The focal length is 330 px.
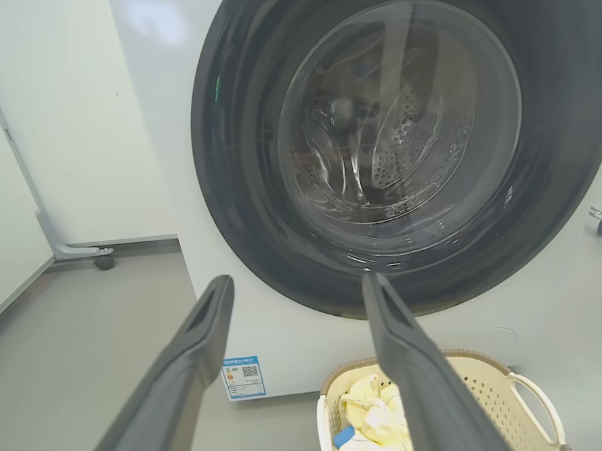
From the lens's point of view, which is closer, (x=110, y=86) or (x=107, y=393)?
(x=107, y=393)

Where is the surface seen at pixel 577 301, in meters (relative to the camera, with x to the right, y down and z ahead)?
(0.684, 0.188, 0.813)

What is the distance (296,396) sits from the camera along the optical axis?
62.6 centimetres

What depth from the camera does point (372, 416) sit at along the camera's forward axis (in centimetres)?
42.4

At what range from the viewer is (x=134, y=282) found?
1.05 m

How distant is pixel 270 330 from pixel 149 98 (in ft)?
1.21

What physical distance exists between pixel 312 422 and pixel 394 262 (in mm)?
339

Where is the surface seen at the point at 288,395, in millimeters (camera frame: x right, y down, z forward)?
(-24, 333, 632)

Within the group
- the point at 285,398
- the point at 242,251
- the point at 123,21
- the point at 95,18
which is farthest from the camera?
the point at 95,18

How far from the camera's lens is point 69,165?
103.3 centimetres

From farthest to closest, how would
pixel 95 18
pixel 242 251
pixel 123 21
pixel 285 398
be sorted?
pixel 95 18, pixel 285 398, pixel 242 251, pixel 123 21

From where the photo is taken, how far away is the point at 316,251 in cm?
46.5

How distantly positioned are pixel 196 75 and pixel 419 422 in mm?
364

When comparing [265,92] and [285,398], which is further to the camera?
[285,398]

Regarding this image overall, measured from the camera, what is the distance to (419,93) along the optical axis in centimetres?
44.3

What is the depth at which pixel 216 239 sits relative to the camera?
45.4cm

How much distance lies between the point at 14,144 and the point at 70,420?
853 mm

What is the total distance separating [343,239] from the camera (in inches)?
19.26

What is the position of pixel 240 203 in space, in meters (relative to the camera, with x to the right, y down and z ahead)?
(-0.076, -0.028, 0.418)

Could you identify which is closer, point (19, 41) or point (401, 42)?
point (401, 42)

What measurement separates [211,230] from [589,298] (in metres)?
0.94

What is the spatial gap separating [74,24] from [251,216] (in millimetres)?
865

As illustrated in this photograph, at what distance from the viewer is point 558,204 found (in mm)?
427
